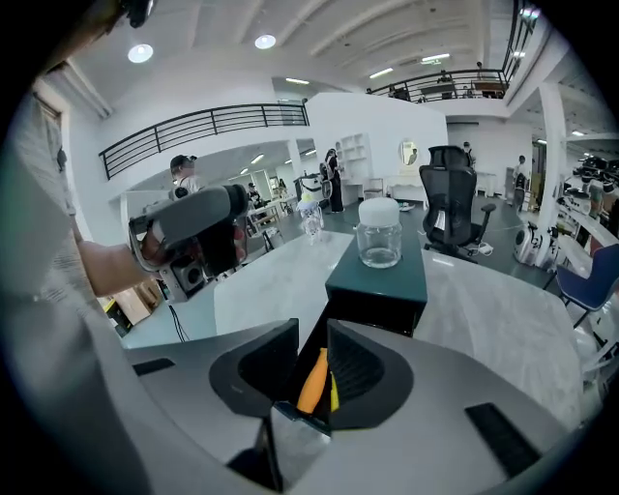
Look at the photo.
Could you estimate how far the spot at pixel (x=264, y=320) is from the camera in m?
0.37 m.
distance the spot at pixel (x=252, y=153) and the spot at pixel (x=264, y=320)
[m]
4.47 m.
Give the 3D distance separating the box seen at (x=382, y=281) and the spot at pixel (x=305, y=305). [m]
0.25 m.
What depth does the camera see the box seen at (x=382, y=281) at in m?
0.20 m.
